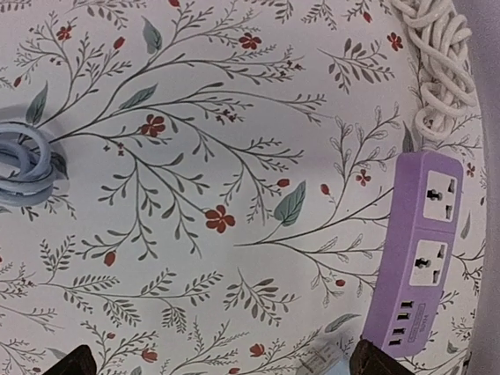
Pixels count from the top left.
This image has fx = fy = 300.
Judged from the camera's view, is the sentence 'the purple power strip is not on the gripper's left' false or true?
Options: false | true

true

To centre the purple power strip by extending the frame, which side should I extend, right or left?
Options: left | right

right

